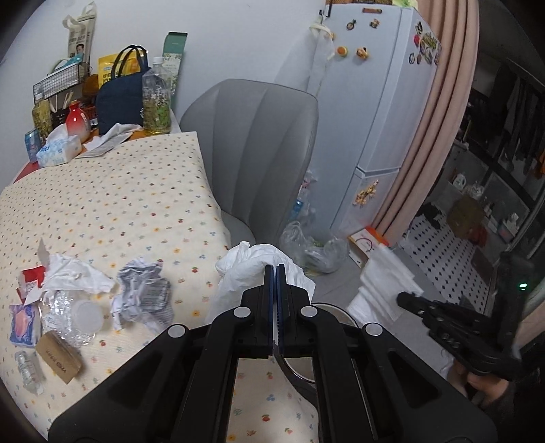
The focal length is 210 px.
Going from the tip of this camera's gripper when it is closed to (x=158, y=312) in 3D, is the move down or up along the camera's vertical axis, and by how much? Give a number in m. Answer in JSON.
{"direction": "down", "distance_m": 0.054}

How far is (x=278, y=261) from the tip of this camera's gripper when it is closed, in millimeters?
11

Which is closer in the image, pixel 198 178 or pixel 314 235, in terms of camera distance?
pixel 198 178

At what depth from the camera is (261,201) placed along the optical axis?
63.0 cm

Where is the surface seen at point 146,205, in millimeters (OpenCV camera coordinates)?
(-199, -20, 288)

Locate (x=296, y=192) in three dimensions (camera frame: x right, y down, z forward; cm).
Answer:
(6.2, -6.7, 52.8)

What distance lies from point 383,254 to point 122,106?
2.413ft

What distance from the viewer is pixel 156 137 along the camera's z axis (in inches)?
18.18

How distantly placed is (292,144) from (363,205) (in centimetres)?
76.4

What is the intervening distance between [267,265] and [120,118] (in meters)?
0.66

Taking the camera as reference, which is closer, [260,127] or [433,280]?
[260,127]

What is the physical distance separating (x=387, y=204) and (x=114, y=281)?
144.7 cm

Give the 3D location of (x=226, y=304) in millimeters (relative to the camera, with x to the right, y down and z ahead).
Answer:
(-36, 67, 152)

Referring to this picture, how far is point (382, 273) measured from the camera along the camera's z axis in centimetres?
23.6

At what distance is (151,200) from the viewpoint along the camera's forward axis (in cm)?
29.9

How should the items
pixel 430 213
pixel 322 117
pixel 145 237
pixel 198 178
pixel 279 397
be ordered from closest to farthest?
pixel 279 397
pixel 145 237
pixel 198 178
pixel 322 117
pixel 430 213

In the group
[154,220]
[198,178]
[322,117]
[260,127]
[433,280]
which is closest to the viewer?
[154,220]

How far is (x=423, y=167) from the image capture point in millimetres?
983

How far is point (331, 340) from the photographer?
6.1 cm

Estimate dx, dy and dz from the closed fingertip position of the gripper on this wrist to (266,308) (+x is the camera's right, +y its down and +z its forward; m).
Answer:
(-0.002, 0.005, -0.045)

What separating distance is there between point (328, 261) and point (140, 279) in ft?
3.18

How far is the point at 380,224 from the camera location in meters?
1.34

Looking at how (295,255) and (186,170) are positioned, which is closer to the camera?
(186,170)

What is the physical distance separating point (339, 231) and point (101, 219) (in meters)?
1.14

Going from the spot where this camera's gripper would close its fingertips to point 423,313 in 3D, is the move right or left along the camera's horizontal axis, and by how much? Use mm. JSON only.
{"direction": "right", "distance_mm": 160}

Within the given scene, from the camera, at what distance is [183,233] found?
26.4 cm

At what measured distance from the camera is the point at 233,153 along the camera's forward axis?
0.66 m
